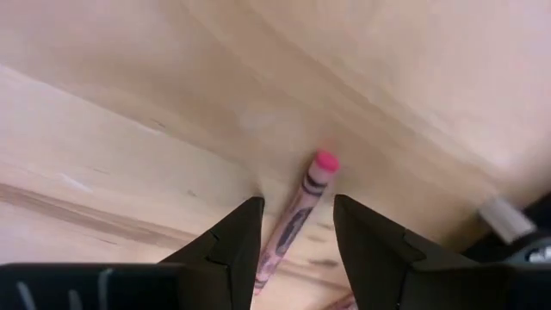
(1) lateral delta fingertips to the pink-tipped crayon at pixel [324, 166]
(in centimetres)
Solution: right by 0.7 cm
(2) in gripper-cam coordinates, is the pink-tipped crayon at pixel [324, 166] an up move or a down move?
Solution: up
